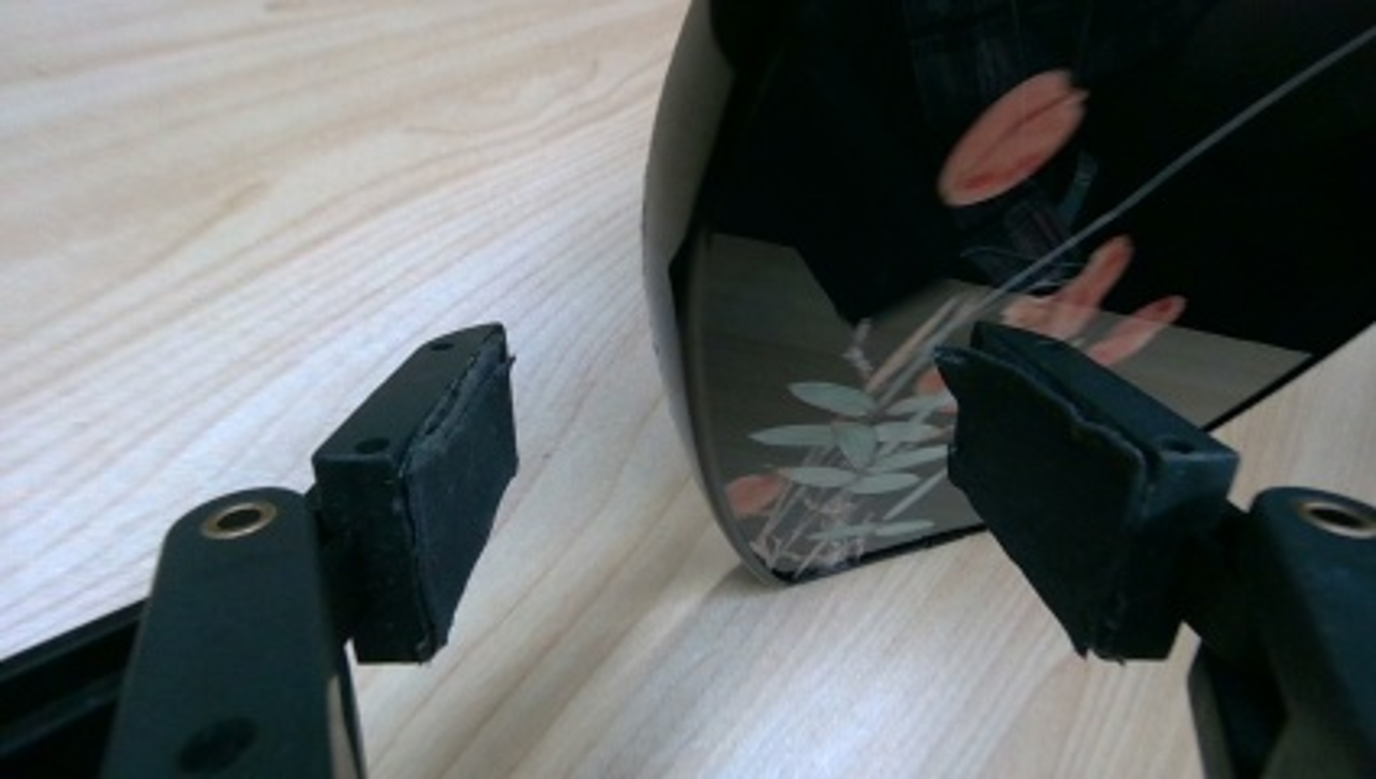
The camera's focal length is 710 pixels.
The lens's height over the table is 15.3 cm.
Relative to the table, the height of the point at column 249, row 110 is 0.0 cm.
